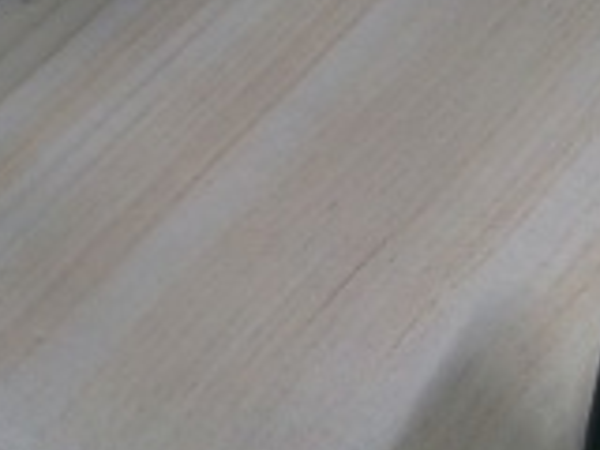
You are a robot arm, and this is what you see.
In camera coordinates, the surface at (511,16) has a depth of 14.6 centimetres.
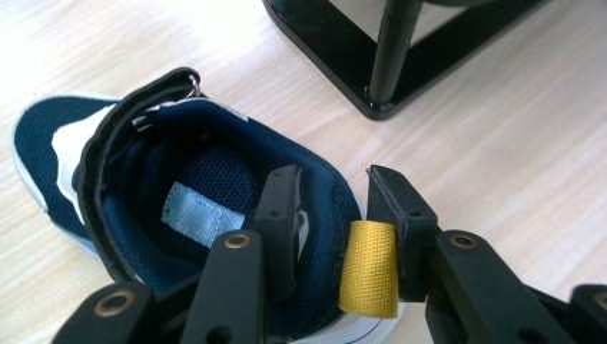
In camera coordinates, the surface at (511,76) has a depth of 21.4 centimetres.
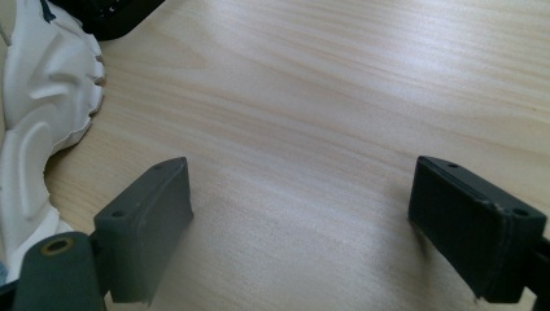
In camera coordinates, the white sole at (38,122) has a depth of 9.7 centimetres.
